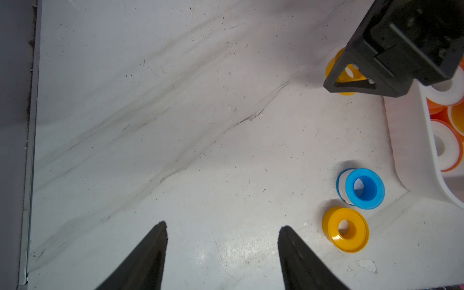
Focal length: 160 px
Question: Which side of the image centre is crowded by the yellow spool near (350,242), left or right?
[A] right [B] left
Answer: [A] right

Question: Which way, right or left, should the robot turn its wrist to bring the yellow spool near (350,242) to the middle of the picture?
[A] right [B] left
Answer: [A] right

